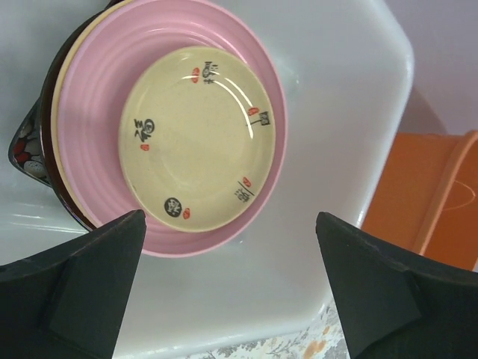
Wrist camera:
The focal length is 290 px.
> my fingertips and the cream plate at column 198, row 129, less than 30 centimetres apart? Answer in JSON.
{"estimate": true}
> How much farther forward along the gripper's axis is the pink plate at column 145, row 29 than the fingertips? (in centimetres) Roughly is fine. Answer in JSON.
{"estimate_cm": 13}
> The pink plate at column 145, row 29, left of the hand or right of it? Answer in JSON.
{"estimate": "left"}
